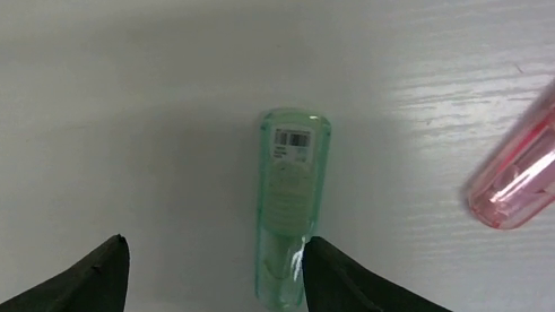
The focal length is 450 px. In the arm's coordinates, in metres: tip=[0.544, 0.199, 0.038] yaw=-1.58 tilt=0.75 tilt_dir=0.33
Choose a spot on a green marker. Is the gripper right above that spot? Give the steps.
Green marker: at (295, 135)
Spot straight below the gripper: (248, 213)
Offset right in the image ~ 0.022 m
Offset up in the image ~ 0.035 m
Image right, in the arm's axes = (cos(yaw), sin(yaw)) = (cos(-1.58), sin(-1.58)) = (-0.009, -1.000)
Image up, in the arm's axes = (-sin(yaw), cos(yaw)) = (1.000, -0.009)
Move = offset right * image right + offset up * image up = 0.022 * (-0.009, -1.000) + 0.035 * (1.000, -0.009) = (0.035, -0.022) m
Goal = tip + move = (0.544, 0.199) + (0.035, -0.022) = (0.579, 0.177) m
Distance to move = sqrt(0.035**2 + (-0.022)**2) = 0.041 m
Lined up (within 0.02 m)? 0.041 >= 0.02, so no
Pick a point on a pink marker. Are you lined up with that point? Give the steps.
Pink marker: at (534, 169)
Spot straight below the gripper: (248, 213)
Offset right in the image ~ 0.104 m
Offset up in the image ~ 0.024 m
Image right, in the arm's axes = (cos(yaw), sin(yaw)) = (cos(-1.58), sin(-1.58)) = (-0.009, -1.000)
Image up, in the arm's axes = (-sin(yaw), cos(yaw)) = (1.000, -0.009)
Move = offset right * image right + offset up * image up = 0.104 * (-0.009, -1.000) + 0.024 * (1.000, -0.009) = (0.023, -0.104) m
Goal = tip + move = (0.544, 0.199) + (0.023, -0.104) = (0.567, 0.095) m
Distance to move = sqrt(0.023**2 + (-0.104)**2) = 0.107 m
Lined up (within 0.02 m)? 0.107 >= 0.02, so no
